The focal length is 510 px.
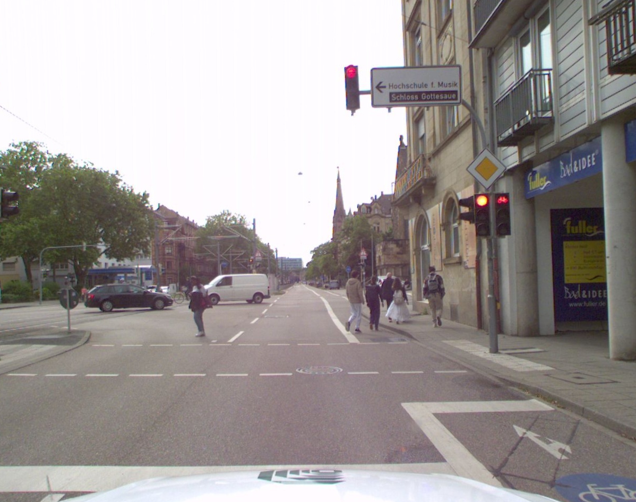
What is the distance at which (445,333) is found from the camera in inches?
519

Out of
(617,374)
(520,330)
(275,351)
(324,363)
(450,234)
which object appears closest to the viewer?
(617,374)

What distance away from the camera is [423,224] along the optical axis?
21.1 m

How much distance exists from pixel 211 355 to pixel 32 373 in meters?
3.16

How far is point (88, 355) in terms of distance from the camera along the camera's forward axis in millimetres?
10178

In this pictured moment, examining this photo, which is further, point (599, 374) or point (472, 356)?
point (472, 356)

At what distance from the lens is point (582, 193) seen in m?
12.6

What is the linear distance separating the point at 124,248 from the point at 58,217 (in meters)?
10.4

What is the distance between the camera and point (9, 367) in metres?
8.54

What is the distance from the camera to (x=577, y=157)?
33.1ft

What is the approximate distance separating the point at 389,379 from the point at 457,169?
9.46 meters

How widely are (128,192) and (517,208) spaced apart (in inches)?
2838

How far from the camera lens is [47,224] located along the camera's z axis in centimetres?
6489

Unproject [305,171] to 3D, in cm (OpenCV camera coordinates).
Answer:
(-108, -559, 3740)

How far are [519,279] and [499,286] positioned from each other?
681 millimetres

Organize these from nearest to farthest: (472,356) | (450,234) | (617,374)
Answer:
(617,374), (472,356), (450,234)

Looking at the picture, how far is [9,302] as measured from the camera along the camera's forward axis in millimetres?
51126

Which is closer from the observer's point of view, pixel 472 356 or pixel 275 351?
pixel 472 356

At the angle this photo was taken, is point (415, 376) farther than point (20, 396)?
Yes

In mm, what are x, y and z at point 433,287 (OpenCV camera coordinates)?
(3187, 1047, 14601)

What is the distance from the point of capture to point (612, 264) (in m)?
8.75

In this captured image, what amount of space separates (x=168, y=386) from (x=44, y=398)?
1.56m

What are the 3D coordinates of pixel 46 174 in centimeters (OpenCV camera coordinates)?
(-3767, -1031, 6958)
